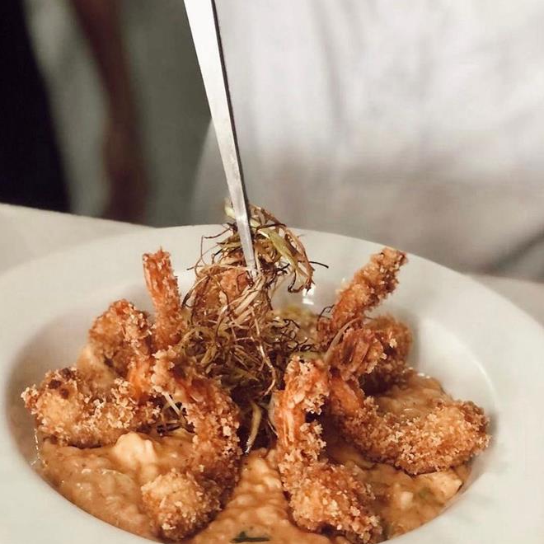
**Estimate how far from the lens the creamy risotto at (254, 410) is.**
57.8 centimetres

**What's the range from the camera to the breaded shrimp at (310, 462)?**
53.7 centimetres

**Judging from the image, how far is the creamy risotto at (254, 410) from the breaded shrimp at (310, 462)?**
4.9 centimetres

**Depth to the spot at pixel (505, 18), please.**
79.1 centimetres

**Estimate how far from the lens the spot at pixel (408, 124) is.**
84.1 centimetres

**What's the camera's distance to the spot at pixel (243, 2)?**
86.0 centimetres

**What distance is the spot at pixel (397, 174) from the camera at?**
85.3 centimetres

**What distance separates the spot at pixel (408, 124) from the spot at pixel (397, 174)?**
3.4 centimetres

